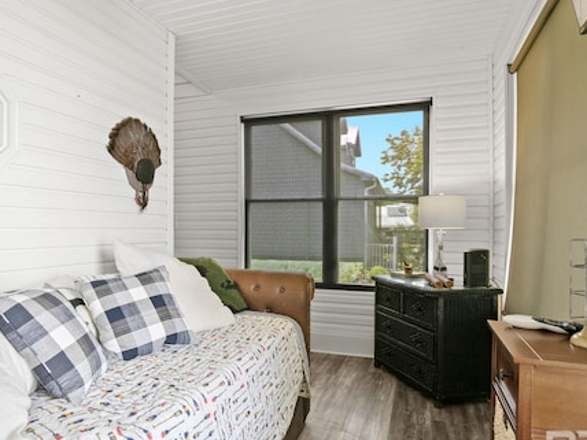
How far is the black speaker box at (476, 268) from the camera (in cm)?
294.9
